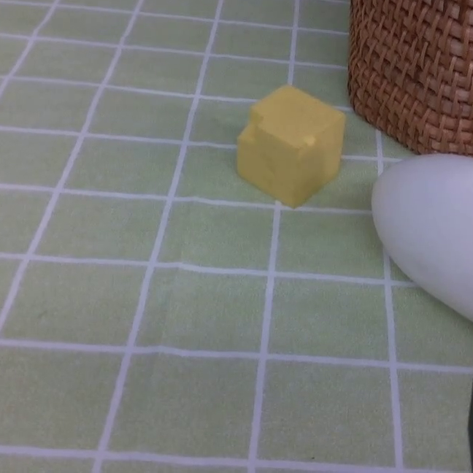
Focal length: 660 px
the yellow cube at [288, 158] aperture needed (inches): 1.8
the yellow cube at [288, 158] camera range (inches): 10.6
